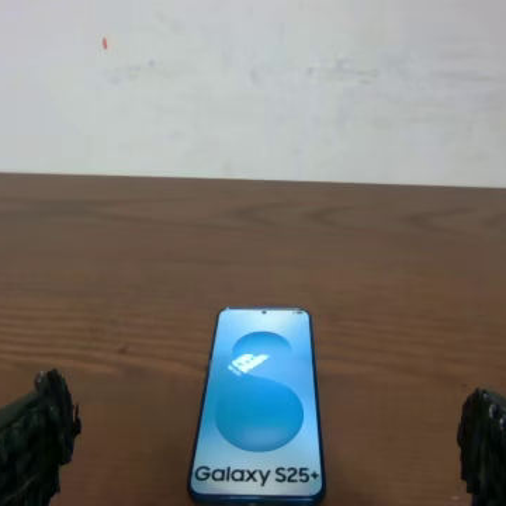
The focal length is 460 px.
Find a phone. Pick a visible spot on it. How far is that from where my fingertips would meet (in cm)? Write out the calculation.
Where the fingertips would meet: at (262, 415), depth ≈ 9.5 cm
Phone: at (256, 465), depth ≈ 25.4 cm
Ahead = object depth - fingertip depth = 25.4 - 9.5 = 15.9 cm
Right of the fingertips ≈ -0.5 cm
Down from the fingertips ≈ 8.5 cm
Straight-line distance = √(ahead² + right² + down²) = √(15.9² + (-0.5)² + 8.5²) = 18.0 cm
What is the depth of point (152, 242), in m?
0.470
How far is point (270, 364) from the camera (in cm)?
31.8
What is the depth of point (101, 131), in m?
0.584
